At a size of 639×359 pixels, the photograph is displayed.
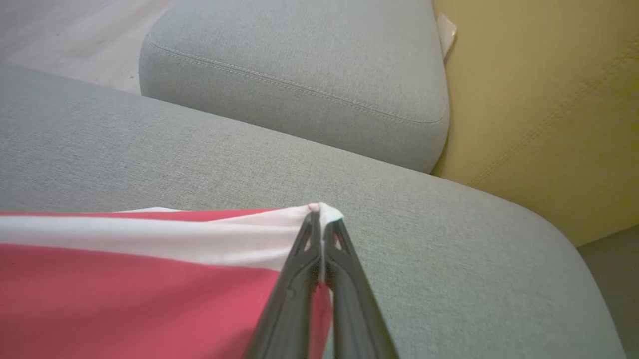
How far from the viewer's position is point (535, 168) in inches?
12.78

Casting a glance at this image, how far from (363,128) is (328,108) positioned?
6.6 centimetres

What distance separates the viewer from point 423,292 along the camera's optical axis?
0.632ft

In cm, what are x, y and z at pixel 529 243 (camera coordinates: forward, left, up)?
(25.8, -22.6, -4.8)

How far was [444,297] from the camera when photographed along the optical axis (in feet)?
0.64

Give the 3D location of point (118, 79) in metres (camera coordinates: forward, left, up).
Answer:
(0.845, 0.714, 0.427)

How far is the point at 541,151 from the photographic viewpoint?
30.6 cm

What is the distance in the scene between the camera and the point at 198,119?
27.6cm

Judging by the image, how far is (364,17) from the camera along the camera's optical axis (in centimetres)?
52.1

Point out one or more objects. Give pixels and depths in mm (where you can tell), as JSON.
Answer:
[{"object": "yellow cushion", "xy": [549, 99]}, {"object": "grey cushion", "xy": [300, 75], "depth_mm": 392}, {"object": "garment", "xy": [124, 288]}]

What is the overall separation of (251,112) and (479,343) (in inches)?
16.31

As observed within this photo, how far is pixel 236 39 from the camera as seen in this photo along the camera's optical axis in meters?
0.41

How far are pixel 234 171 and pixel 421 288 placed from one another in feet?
0.63

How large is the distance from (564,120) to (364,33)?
0.37m

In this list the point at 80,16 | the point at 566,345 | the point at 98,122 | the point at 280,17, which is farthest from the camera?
the point at 80,16

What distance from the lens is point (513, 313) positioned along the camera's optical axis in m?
0.20

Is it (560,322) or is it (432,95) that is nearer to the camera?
(560,322)

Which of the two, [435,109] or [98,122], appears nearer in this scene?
[98,122]
